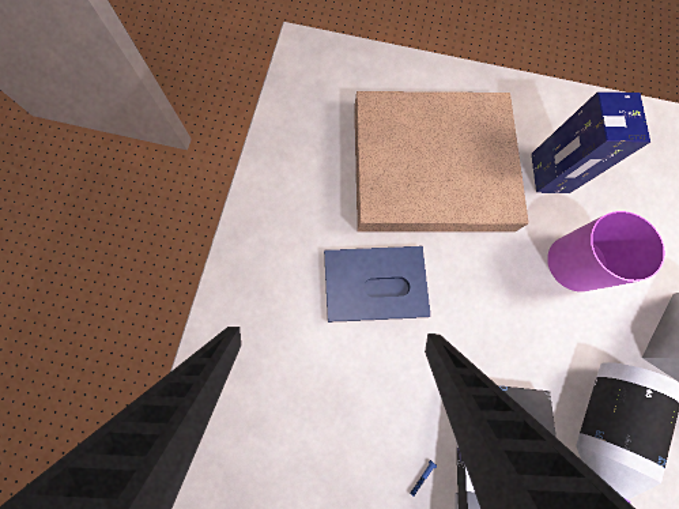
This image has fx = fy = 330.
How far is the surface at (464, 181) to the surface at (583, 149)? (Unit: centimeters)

10.5 centimetres

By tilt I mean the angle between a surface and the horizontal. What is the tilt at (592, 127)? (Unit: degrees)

90°

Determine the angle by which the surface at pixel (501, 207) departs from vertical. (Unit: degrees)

90°

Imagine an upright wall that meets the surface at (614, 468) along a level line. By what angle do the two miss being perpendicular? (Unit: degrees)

51°

